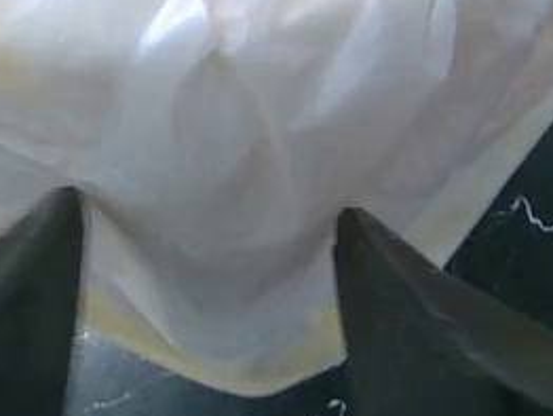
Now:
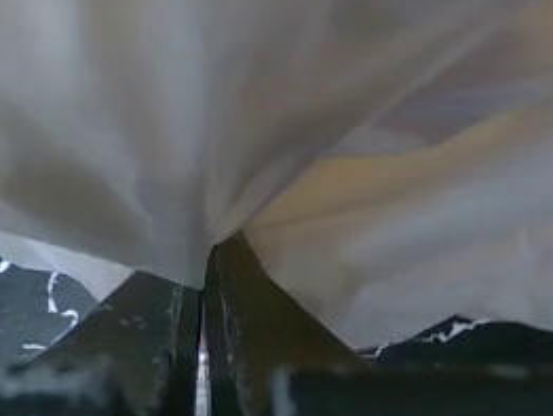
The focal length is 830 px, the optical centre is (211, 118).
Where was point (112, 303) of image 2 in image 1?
on the gripper
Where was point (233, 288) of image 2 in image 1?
on the gripper
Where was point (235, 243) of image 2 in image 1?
on the gripper
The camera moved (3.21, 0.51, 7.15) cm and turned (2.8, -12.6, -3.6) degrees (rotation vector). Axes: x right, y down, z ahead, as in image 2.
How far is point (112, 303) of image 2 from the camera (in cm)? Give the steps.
Same point in image 1: it moves with the camera, so can't triangulate
Depth by eye ≈ 9.8 cm
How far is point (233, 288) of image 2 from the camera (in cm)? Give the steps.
Same point in image 1: it moves with the camera, so can't triangulate
Depth by eye ≈ 10.2 cm
